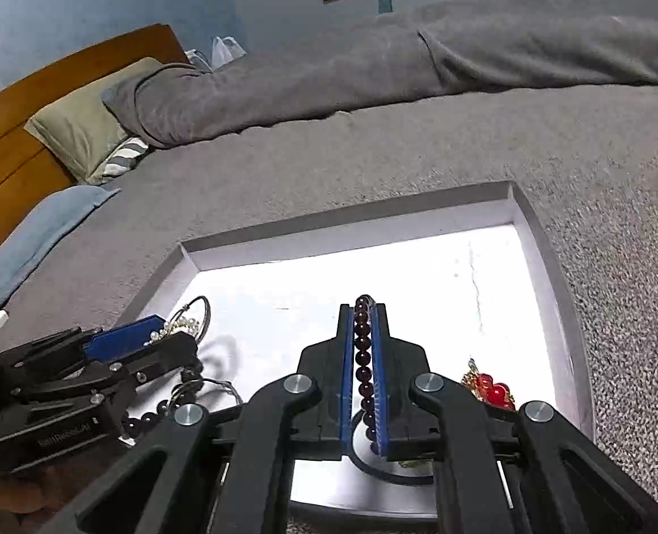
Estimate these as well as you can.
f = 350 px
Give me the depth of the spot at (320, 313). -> 22.5 centimetres
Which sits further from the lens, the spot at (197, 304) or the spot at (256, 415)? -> the spot at (197, 304)
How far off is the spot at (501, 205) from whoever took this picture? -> 20.8 centimetres
